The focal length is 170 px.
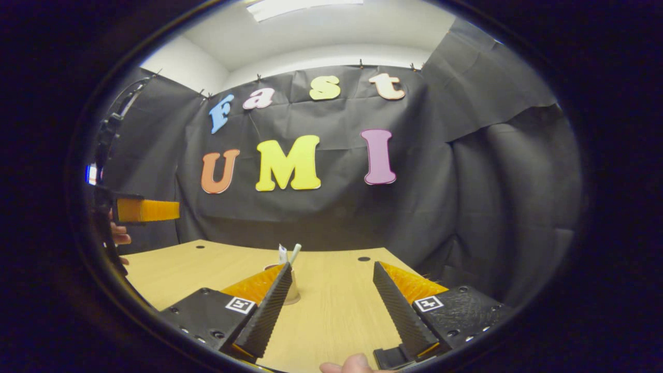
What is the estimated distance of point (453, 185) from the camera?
72.0 cm

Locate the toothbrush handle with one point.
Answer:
[296, 253]

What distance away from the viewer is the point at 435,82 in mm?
705

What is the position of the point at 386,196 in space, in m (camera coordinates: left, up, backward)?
(-0.261, -0.029, -0.781)

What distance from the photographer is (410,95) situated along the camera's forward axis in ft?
2.623

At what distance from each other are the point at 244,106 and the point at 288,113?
0.451 m

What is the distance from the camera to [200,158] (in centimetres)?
93.2

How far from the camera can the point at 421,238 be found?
73.6cm

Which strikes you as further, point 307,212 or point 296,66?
point 296,66

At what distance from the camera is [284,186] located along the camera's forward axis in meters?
0.823

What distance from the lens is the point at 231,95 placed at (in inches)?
41.38

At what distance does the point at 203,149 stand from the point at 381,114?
127.4 cm

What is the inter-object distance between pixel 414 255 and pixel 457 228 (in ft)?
0.971

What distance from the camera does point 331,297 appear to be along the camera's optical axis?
362 mm

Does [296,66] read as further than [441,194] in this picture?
Yes

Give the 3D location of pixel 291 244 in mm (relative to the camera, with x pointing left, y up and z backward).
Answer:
(208, -311, -788)

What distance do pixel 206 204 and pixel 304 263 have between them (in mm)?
774

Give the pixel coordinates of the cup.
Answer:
(293, 286)

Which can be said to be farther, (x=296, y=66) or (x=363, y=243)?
(x=296, y=66)
